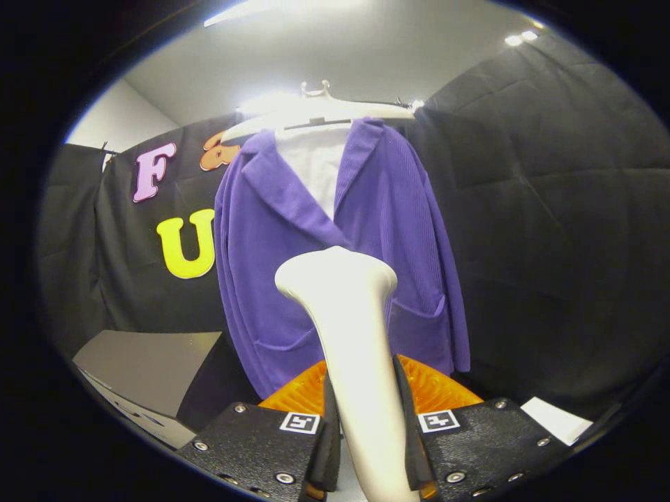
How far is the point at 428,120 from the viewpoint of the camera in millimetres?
886

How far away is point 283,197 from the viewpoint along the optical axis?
33.2 cm

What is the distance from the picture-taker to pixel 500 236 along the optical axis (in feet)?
1.976

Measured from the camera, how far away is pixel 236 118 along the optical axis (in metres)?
0.910

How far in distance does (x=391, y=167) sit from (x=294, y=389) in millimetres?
369

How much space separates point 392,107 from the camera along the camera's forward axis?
1.262 ft

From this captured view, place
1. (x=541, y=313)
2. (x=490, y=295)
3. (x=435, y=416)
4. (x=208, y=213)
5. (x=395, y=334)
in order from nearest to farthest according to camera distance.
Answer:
(x=435, y=416) → (x=395, y=334) → (x=541, y=313) → (x=490, y=295) → (x=208, y=213)

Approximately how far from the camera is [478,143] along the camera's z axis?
62.1 cm

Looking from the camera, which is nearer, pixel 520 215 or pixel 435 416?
pixel 435 416

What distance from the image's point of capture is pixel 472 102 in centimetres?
57.1

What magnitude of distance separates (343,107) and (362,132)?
0.375ft

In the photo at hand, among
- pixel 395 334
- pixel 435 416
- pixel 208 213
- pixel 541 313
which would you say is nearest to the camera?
pixel 435 416

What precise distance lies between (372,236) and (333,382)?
0.276 meters

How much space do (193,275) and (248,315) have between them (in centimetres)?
71.5

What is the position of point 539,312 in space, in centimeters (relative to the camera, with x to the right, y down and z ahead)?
(58.4, 20.1, 44.3)

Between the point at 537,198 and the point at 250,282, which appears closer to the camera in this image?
the point at 250,282

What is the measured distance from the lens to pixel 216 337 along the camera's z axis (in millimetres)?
418

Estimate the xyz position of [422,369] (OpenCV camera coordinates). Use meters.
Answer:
(0.048, 0.079, 0.108)

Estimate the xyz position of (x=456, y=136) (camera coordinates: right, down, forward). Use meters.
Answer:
(0.473, -0.555, 0.732)

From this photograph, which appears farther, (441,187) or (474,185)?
(441,187)

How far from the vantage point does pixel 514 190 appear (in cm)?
51.7

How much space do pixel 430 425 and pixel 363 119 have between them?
1.484 feet

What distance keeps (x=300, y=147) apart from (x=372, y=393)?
15.84 inches
